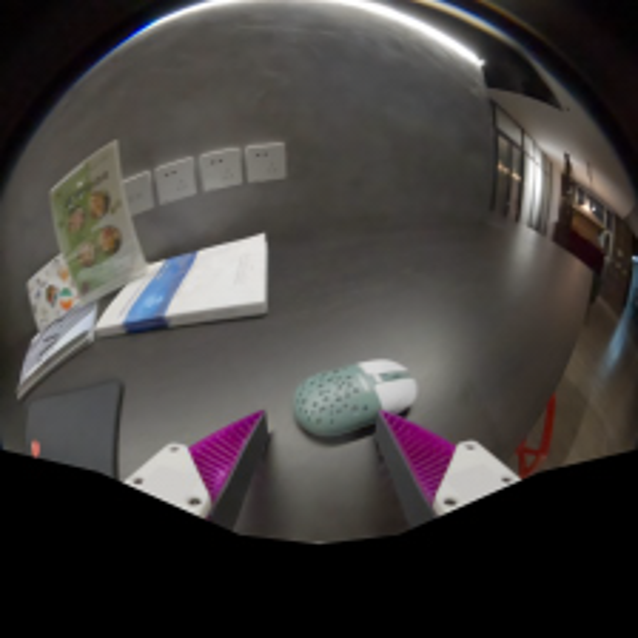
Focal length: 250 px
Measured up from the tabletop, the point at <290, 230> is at 2.0 centimetres.
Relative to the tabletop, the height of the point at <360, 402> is 2.7 centimetres.
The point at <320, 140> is 24.3 centimetres above the tabletop.
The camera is 18.8 centimetres above the tabletop.
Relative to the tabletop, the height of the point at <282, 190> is 12.2 centimetres.
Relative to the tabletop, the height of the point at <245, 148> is 23.5 centimetres.
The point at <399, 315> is 0.0 centimetres above the tabletop.
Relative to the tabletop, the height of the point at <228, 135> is 27.2 centimetres.
